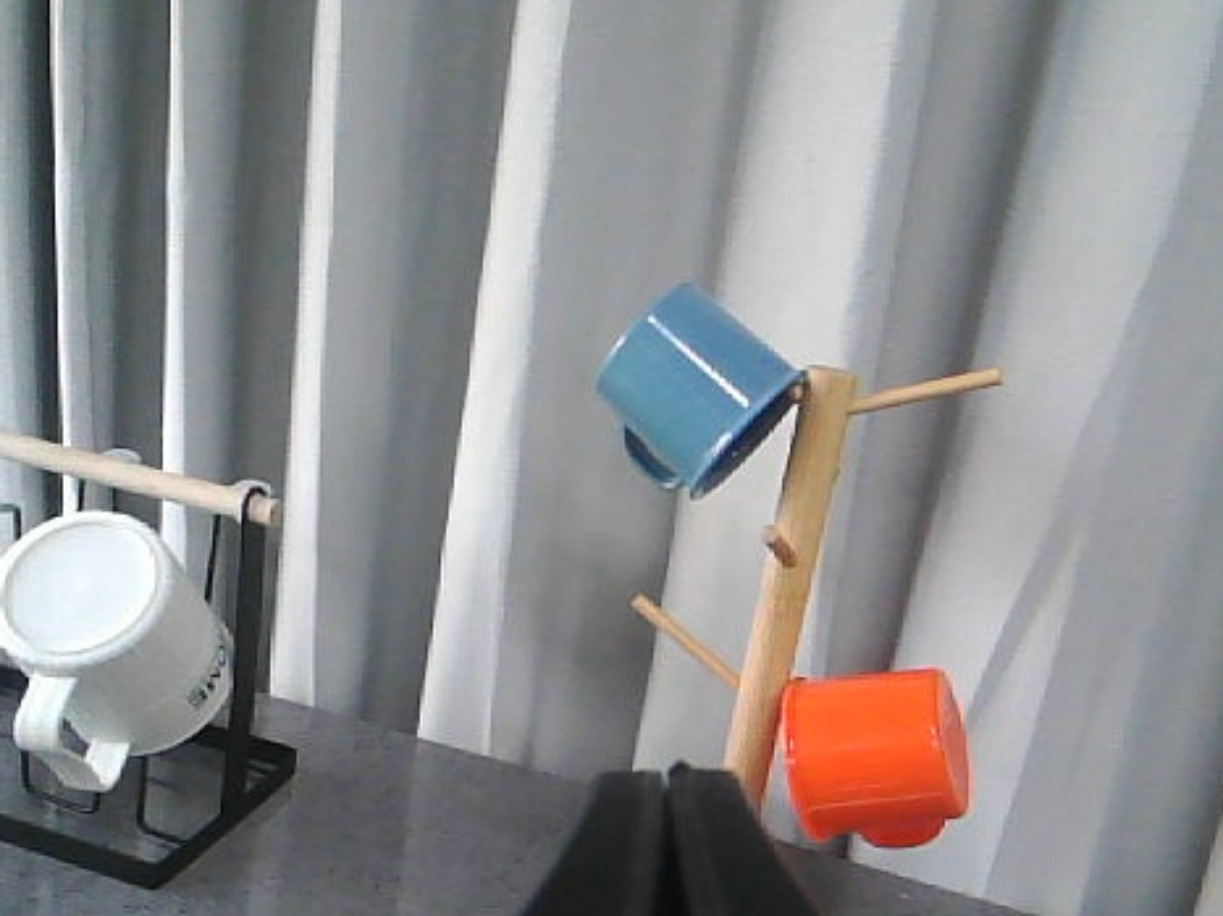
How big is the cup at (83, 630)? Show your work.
Physical size ≈ 11.4 cm
Edge pixels: (23, 540), (163, 749)
Size in pixels = √((163 − 23)² + (749 − 540)²) = 252 px
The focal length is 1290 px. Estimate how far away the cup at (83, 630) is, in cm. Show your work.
Distance from the camera = focal length × physical size ÷ size in pixels = 1290 × 11.4 ÷ 252 = 58.4 cm
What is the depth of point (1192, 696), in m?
0.682
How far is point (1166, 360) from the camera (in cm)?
61.0
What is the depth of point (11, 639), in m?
0.538
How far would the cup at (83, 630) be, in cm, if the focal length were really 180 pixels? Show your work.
Distance from the camera = focal length × physical size ÷ size in pixels = 180 × 11.4 ÷ 252 = 8.1 cm
